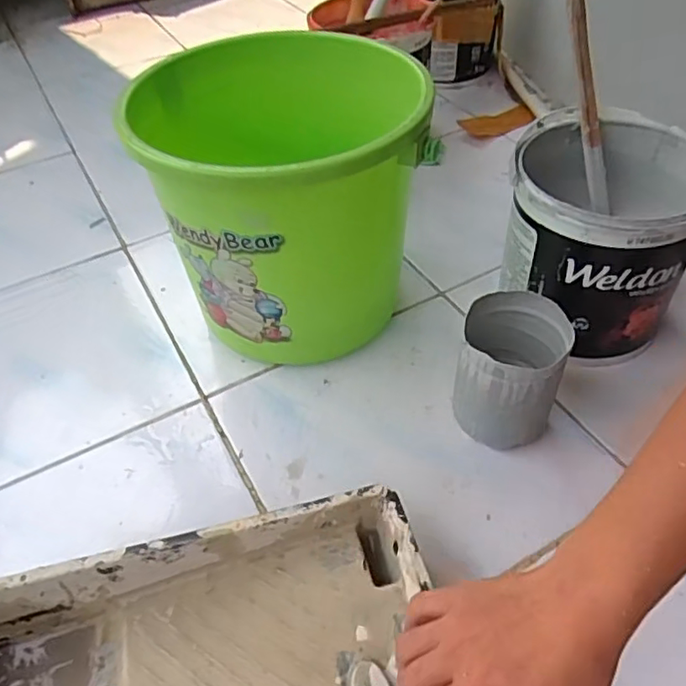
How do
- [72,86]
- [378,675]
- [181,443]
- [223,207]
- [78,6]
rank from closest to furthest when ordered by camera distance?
[378,675], [223,207], [181,443], [72,86], [78,6]

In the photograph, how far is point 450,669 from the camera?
0.33 meters

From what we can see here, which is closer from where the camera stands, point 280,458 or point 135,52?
point 280,458

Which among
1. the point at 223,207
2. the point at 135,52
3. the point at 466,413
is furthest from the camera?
the point at 135,52

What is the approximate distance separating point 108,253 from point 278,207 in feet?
1.42

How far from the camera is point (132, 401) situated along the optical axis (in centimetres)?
63.3

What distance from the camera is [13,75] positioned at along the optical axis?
4.213 ft

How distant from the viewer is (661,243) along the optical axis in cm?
51.8

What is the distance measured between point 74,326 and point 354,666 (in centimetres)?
50.9

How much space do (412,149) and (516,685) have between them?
0.39m

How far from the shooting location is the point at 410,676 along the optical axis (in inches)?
13.73

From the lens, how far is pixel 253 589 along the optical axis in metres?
0.45

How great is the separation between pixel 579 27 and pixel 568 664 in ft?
1.98

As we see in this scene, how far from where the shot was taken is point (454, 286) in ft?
2.37

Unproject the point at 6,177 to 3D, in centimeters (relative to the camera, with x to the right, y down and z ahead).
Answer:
(-54.6, -26.8, 98.3)

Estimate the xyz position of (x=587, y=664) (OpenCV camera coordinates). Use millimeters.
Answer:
(120, 158, 299)

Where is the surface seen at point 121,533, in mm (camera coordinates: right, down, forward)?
(-194, 167, 533)

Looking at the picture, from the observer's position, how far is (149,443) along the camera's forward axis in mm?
595

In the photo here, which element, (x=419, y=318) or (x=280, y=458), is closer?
(x=280, y=458)

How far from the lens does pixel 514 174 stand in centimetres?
55.6

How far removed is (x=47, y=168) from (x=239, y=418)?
650mm

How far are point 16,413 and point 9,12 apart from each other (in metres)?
1.24

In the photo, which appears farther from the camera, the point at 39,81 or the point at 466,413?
the point at 39,81
